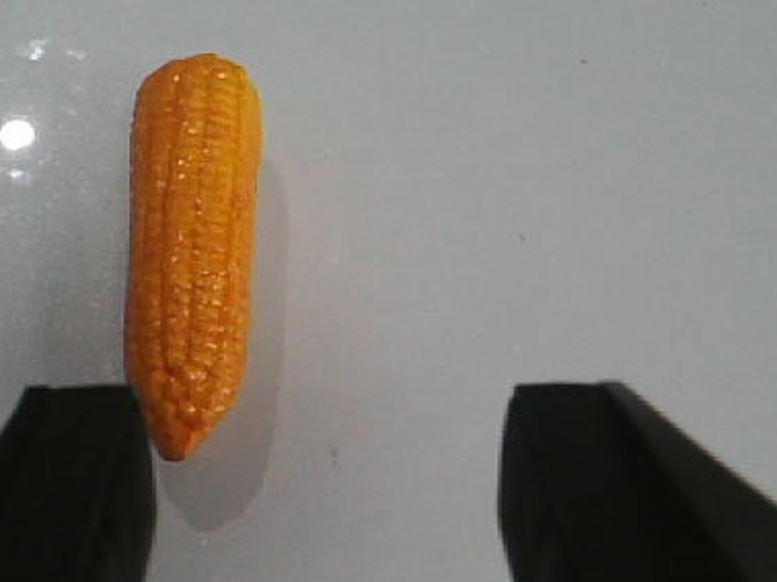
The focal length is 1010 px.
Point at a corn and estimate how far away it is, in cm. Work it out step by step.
Position in the image: (196, 136)
Endpoints: (185, 456), (199, 57)
Span in the image = √((199 − 185)² + (456 − 57)²) = 399 px
Actual span ≈ 13.3 cm
Distance = focal length × actual span / span in the image = 1010 × 13.3 / 399 = 33.7 cm
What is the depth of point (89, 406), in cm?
10.3
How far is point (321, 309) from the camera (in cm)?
35.5
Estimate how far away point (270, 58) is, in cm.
40.3
